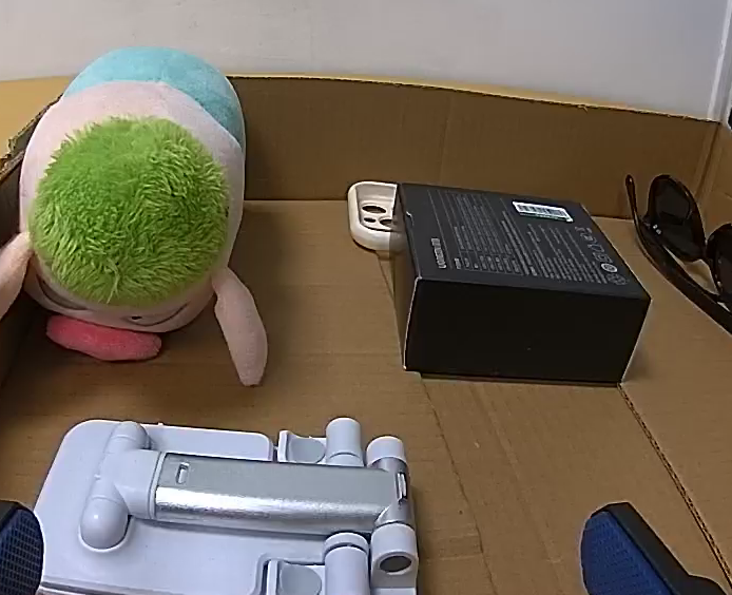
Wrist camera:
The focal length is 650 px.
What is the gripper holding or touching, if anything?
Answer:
The gripper isn't holding or touching anything.
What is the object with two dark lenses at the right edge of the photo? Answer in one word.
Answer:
Sunglasses
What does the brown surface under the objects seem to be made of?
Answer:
Corrugated cardboard
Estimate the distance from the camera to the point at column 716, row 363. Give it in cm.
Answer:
29.5 cm
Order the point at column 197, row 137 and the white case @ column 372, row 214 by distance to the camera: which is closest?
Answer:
The point at column 197, row 137
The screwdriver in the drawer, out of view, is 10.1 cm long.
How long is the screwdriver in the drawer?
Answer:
10.1 cm
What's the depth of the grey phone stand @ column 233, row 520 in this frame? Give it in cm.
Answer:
16.0 cm
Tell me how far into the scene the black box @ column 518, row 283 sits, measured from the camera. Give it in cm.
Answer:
24.6 cm
